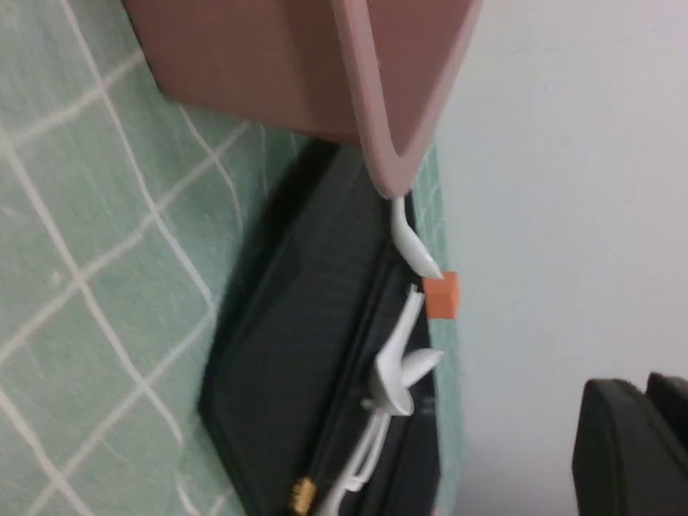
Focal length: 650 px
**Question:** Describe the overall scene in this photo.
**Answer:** A black tray holding white spoon-like utensils and a dark stick with a yellowish end sits on a green surface with pale grid lines. A brownish-pink bin is at the top, and a small orange object is beyond the tray. A plain pale surface fills the right side, with dark gripper fingers at the lower right edge.

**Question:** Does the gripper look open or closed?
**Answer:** Closed, or nearly so

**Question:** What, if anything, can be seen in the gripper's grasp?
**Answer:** Nothing can be seen in the gripper's grasp.

**Question:** How much distance lies between the container at (269, 64) and the surface at (152, 150), point to point? A rough figure will do. Say it as you would aloud.
**Answer:** Fifty-eight millimetres.

